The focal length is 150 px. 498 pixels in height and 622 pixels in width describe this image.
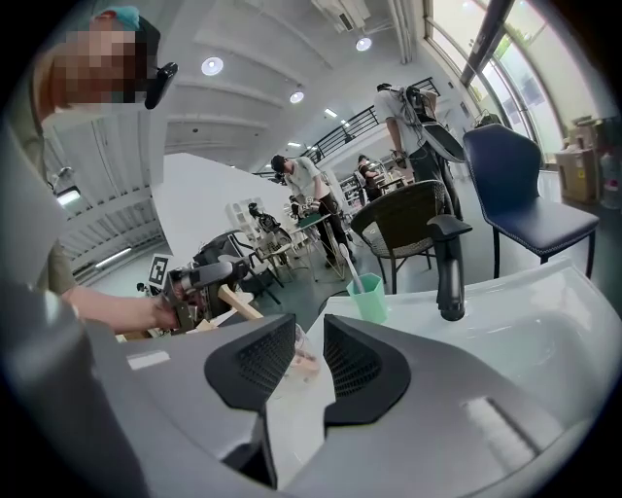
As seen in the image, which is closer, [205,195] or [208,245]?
[208,245]

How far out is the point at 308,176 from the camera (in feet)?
5.416

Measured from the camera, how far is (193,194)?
2.418m

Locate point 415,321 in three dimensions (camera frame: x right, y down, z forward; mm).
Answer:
(192, 145, 223)

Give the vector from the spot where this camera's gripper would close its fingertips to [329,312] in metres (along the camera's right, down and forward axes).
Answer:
(0.054, 0.128, 0.258)

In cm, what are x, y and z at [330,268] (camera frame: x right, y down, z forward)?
(24.1, 32.5, 187.3)

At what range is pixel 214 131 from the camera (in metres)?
4.145

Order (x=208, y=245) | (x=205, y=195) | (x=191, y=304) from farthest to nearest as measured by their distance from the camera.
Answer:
(x=205, y=195) → (x=208, y=245) → (x=191, y=304)

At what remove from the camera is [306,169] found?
5.303 ft

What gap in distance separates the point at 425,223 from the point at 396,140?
95.1 centimetres

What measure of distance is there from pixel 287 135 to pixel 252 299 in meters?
7.103

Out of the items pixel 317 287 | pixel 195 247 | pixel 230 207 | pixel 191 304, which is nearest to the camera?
pixel 191 304

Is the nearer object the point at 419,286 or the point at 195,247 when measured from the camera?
the point at 419,286

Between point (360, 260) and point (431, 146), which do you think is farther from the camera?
point (360, 260)

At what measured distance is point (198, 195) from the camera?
250.4cm

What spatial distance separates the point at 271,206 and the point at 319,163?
2.860 metres

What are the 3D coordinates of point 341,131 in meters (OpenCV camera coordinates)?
(1.122, -4.274, 4.793)

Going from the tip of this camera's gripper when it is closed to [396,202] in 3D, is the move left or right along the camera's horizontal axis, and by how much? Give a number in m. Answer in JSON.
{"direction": "right", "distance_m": 0.342}

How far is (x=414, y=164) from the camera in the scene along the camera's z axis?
3.521 ft

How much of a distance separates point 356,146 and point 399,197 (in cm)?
530.0

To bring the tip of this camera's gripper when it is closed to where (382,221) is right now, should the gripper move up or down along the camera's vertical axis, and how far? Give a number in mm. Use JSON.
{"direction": "up", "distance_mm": 150}

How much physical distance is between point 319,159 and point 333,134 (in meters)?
1.240

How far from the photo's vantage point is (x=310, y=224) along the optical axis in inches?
57.08

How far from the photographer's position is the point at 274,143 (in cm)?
598.2

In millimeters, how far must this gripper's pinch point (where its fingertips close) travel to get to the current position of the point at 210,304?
257

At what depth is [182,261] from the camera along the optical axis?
186.6cm

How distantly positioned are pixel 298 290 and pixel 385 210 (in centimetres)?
139.6
